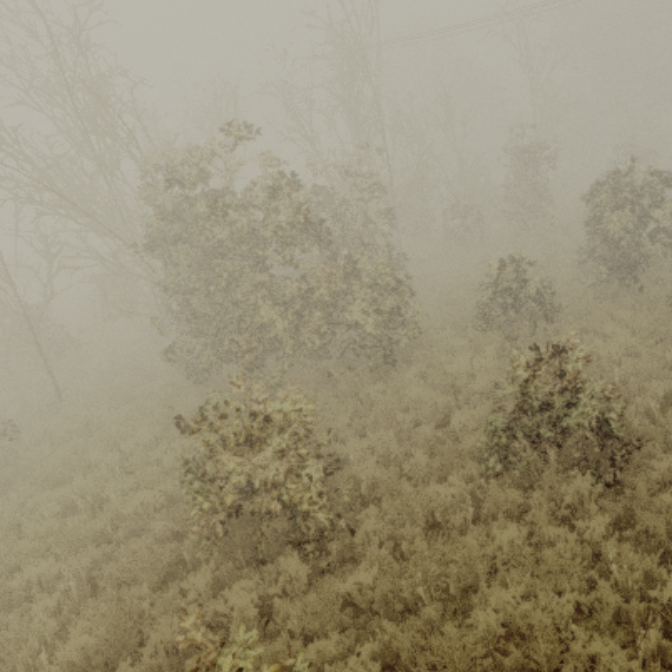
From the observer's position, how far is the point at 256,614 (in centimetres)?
693

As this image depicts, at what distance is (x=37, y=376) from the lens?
19.8 meters

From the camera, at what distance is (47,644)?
8.02 metres

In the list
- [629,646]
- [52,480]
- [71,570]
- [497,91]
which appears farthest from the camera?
[497,91]

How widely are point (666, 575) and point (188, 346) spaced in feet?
36.6

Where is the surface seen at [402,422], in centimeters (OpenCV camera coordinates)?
(136, 168, 1076)

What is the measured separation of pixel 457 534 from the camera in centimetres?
728

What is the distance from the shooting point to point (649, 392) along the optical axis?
30.7ft

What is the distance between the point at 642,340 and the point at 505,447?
5843 millimetres

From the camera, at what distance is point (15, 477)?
498 inches

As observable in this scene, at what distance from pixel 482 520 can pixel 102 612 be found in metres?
5.19

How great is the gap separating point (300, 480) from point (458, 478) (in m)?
2.59

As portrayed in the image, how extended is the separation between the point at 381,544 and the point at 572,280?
12.4m

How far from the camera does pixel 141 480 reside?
10997 millimetres

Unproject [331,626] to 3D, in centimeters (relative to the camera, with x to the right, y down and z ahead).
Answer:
(-1, 344, 679)

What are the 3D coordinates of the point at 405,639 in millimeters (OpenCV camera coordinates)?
(743, 3085, 5745)

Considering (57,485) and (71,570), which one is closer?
(71,570)

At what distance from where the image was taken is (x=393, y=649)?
5.91 meters

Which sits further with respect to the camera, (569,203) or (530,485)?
(569,203)

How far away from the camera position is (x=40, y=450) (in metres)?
13.5

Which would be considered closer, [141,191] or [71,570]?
[71,570]

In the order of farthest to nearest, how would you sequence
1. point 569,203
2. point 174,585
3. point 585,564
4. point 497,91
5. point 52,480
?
1. point 497,91
2. point 569,203
3. point 52,480
4. point 174,585
5. point 585,564
